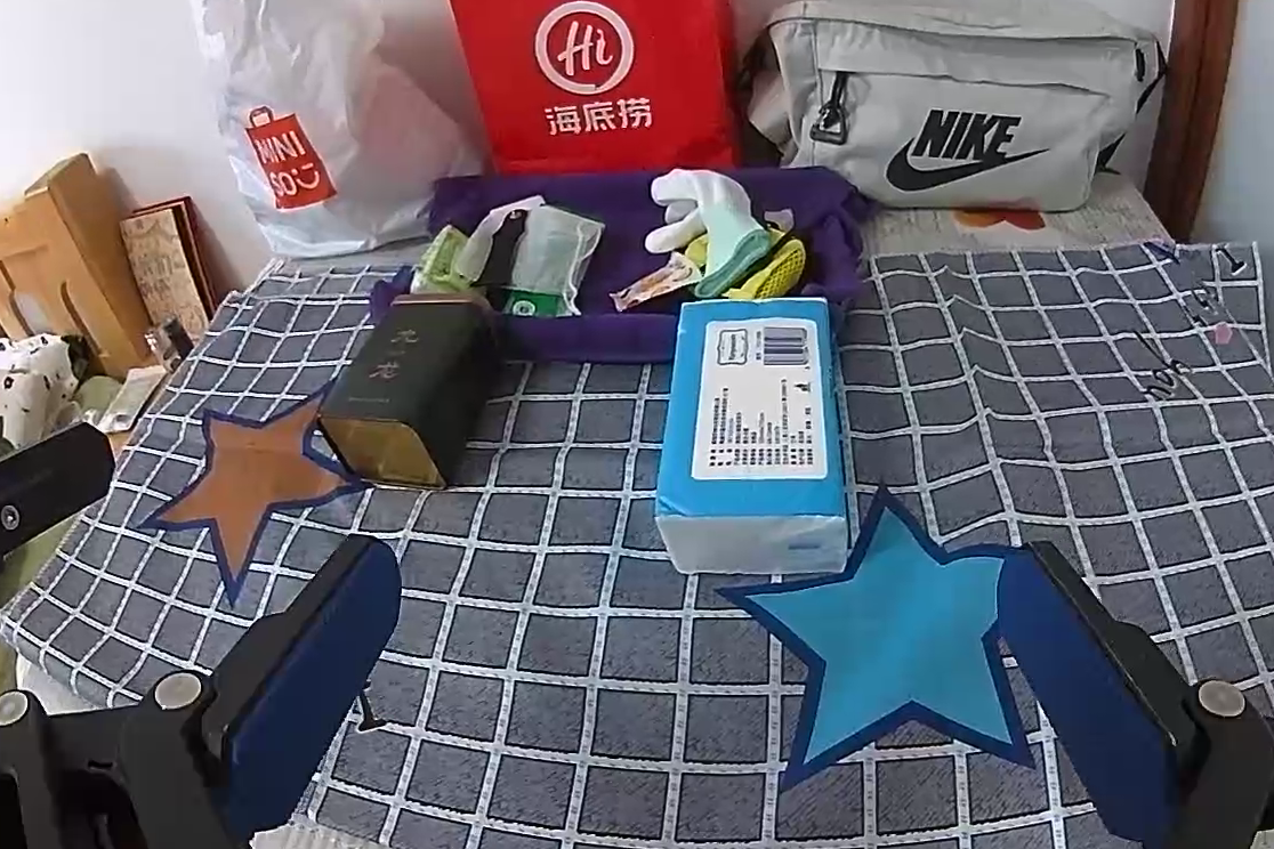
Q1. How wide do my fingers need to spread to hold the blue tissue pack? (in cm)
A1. I'd say 8.8 cm.

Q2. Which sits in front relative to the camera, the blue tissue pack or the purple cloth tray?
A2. That would be the blue tissue pack.

